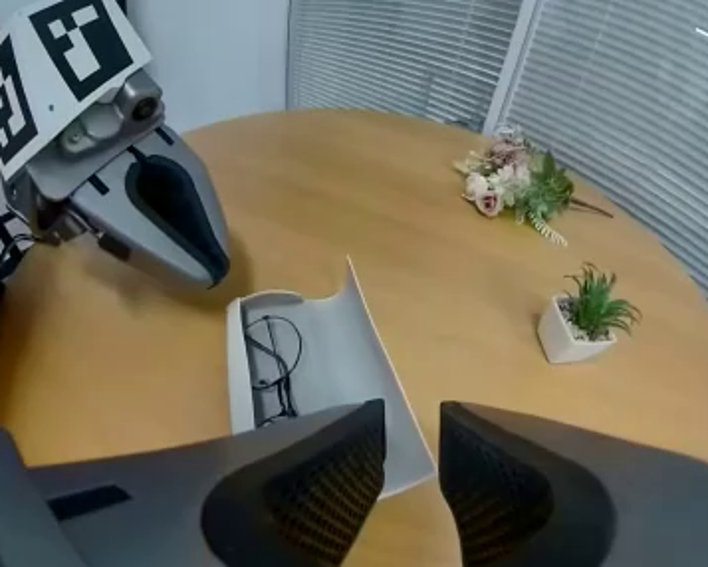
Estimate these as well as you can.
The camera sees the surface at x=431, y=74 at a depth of 76.9 cm.
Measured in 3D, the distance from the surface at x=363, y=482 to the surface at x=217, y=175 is 42.6 cm.
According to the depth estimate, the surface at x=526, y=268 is 31.9 cm from the camera.
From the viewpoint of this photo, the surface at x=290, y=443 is 8.1 cm away.
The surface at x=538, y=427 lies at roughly 7.6 cm from the camera.
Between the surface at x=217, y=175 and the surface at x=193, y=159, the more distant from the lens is the surface at x=217, y=175.
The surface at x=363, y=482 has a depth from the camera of 9.9 cm.
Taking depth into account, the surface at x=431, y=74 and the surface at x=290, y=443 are 100.3 cm apart.
